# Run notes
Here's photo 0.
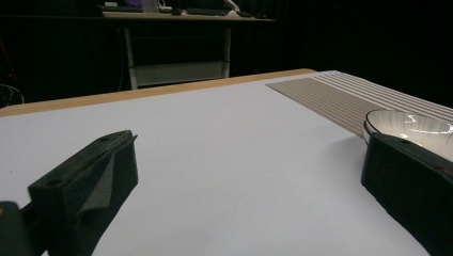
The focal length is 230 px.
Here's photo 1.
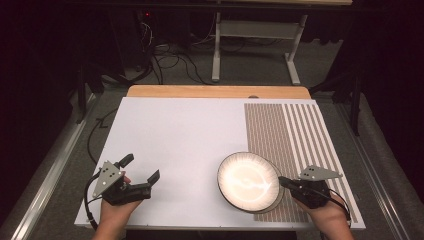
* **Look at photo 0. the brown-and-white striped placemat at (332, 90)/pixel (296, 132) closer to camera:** Pixel (296, 132)
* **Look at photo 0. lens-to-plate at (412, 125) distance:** 34 cm
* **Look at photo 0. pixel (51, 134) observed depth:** 32 cm
